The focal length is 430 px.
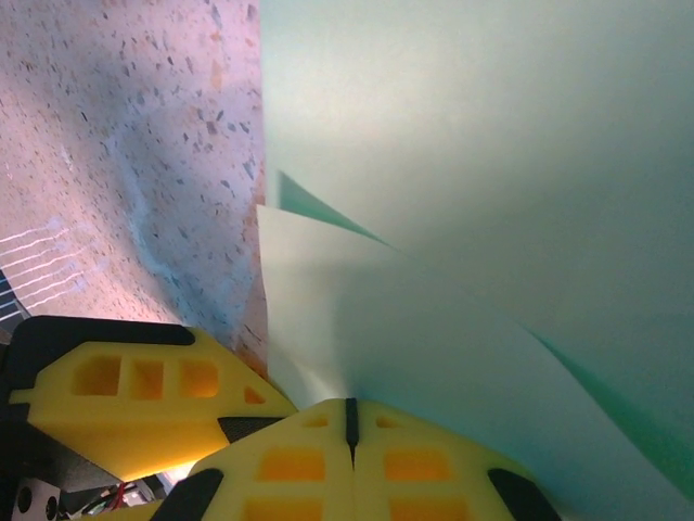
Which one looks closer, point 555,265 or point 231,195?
point 555,265

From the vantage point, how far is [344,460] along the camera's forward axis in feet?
0.21

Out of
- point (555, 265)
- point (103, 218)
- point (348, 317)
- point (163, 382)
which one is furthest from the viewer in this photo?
point (103, 218)

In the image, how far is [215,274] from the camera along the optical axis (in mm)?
115

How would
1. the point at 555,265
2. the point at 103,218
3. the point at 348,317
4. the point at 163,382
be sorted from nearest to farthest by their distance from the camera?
the point at 555,265 < the point at 348,317 < the point at 163,382 < the point at 103,218

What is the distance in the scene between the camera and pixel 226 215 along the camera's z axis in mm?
97

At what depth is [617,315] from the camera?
1.88 inches

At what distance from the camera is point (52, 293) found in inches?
13.35

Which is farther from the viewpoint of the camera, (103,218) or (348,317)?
(103,218)

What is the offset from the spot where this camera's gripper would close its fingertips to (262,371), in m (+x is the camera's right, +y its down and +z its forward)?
(-0.026, -0.004, 0.029)

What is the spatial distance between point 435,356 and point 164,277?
10.7 centimetres

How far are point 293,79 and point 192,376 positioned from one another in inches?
3.18

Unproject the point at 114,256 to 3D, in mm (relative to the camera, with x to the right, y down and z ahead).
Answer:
(-96, -3, 173)

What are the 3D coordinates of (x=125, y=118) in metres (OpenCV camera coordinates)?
(-0.059, -0.039, 0.111)

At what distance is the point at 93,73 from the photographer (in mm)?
112

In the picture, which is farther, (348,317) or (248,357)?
(248,357)

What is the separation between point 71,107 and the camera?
13.4 centimetres

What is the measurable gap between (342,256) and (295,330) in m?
0.03

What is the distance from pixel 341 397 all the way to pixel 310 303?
0.081 ft

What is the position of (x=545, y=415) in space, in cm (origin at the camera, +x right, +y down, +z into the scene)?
(2.8, 2.1, 6.0)

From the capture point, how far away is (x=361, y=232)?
69mm

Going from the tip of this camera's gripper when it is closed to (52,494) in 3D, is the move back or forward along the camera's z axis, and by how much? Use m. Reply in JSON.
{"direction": "forward", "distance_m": 0.033}

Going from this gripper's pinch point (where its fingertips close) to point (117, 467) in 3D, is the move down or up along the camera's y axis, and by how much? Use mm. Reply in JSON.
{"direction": "down", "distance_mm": 21}

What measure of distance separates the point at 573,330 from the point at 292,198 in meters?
0.05

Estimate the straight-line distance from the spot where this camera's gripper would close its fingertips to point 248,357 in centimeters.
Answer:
4.4

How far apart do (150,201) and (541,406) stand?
0.372ft

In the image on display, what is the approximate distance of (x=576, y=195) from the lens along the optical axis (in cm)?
4.5
